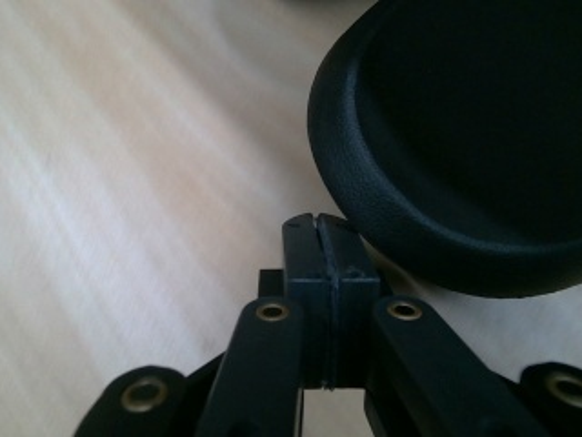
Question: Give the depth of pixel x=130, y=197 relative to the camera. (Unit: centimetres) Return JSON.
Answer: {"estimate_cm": 12.9}

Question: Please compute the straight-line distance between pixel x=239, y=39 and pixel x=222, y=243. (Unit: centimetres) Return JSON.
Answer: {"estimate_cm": 7.6}

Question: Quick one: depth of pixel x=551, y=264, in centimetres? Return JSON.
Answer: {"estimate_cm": 9.3}

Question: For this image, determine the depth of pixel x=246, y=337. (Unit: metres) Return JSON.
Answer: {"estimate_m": 0.065}

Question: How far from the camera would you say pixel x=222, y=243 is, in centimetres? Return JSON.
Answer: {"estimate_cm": 12.6}

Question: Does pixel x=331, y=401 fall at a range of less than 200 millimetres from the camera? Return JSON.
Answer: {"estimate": true}

